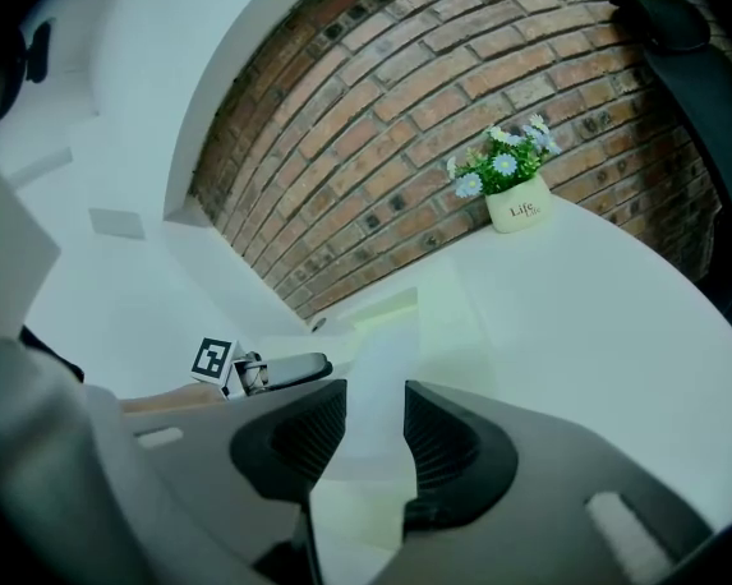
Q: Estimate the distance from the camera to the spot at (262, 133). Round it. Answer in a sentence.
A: The camera depth at the spot at (262, 133) is 15 inches.
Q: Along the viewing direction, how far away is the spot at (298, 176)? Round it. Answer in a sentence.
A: Along the camera's viewing axis, the spot at (298, 176) is 17 inches out.
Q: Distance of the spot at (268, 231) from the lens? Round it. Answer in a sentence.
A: Along the camera's viewing axis, the spot at (268, 231) is 22 inches out.
